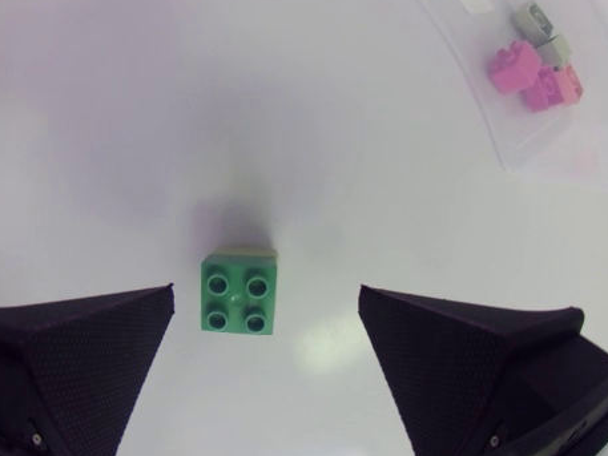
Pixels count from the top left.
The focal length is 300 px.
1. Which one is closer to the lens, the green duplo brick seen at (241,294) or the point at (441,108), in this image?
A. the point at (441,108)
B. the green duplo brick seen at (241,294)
B
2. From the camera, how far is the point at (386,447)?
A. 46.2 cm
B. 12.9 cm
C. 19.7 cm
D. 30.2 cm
C
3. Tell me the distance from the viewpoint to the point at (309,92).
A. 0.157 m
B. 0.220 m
A
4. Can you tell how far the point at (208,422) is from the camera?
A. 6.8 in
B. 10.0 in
A
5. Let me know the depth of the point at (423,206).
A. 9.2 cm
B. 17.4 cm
B
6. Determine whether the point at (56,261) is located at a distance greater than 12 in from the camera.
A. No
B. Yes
A
